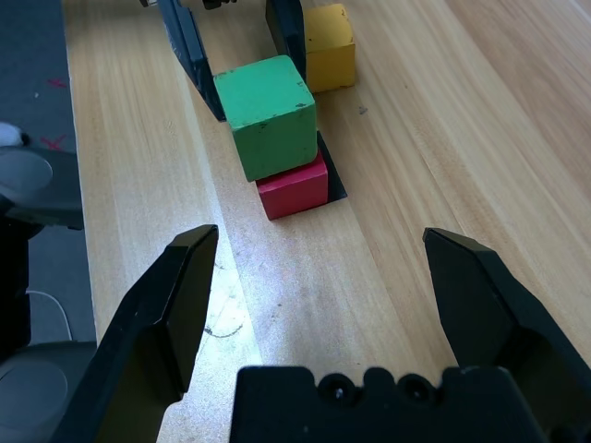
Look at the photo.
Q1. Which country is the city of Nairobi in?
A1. Kenya.

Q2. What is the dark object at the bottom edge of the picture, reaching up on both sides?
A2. A black robot gripper.

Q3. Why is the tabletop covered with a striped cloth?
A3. It isn't; it's bare wood grain.

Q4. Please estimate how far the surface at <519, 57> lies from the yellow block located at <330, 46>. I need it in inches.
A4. about 6 inches

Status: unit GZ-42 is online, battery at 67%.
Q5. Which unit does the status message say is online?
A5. The unit that is online is GZ-42.

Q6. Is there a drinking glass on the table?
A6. No, there isn't.

